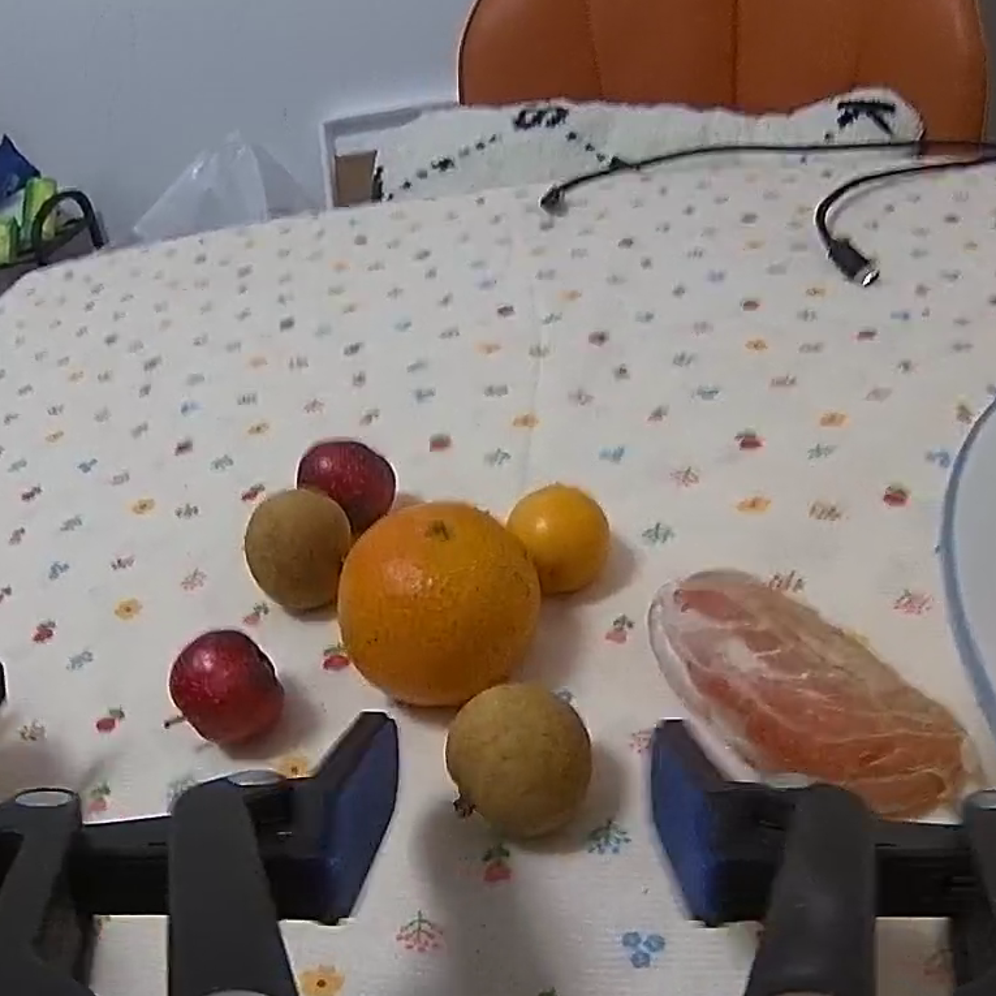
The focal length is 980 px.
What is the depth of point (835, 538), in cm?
22.3
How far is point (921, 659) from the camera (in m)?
0.189
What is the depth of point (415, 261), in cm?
40.8
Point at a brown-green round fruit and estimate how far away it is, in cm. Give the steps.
Position in the image: (518, 759)
Opposite edges: (494, 687), (549, 837)
Span in the image = √((549 - 494)² + (837 - 687)²) = 160 px
Actual span ≈ 2.8 cm
Depth = focal length · actual span / span in the image = 980 · 2.8 / 160 = 17.1 cm
